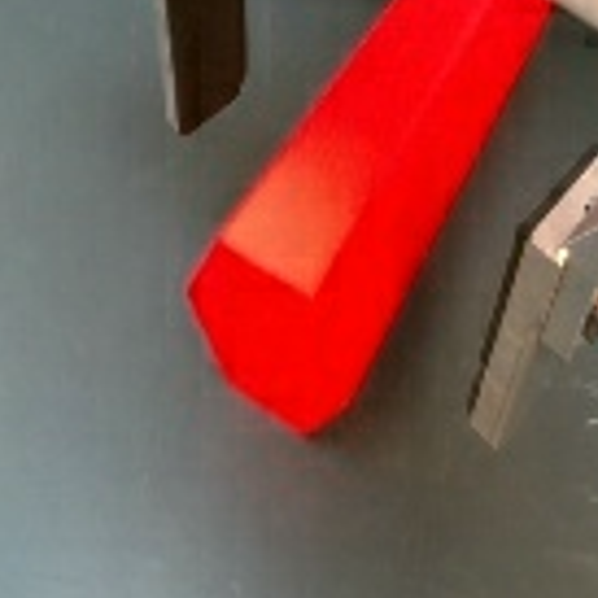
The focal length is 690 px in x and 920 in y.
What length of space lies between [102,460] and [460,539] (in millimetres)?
79

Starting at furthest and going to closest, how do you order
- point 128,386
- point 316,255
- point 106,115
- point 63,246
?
point 106,115
point 63,246
point 128,386
point 316,255

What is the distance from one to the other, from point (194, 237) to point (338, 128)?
5.1 centimetres

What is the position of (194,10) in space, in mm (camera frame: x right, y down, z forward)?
(-22, -45, 145)

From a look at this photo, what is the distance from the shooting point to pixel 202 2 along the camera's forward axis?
0.481 ft

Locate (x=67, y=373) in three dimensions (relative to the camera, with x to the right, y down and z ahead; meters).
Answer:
(-0.055, 0.013, 0.161)

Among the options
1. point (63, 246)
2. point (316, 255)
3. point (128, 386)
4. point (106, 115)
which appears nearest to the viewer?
point (316, 255)

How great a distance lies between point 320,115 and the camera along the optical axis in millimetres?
157

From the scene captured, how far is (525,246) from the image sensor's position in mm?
100

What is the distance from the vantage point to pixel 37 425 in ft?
0.501

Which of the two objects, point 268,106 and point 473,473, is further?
point 268,106

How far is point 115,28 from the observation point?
234 millimetres

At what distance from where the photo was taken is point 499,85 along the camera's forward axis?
0.193m

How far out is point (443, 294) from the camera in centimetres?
17.9

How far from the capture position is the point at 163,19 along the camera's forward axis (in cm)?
14.3

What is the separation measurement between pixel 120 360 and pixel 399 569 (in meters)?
0.075

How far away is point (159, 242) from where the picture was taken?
0.603 ft

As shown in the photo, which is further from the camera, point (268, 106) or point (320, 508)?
point (268, 106)

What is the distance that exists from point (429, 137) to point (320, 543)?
7.4 centimetres

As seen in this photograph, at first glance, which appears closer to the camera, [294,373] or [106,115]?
[294,373]

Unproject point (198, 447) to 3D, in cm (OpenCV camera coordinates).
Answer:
(-2.2, 2.5, 15.2)

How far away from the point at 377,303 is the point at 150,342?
0.185 ft
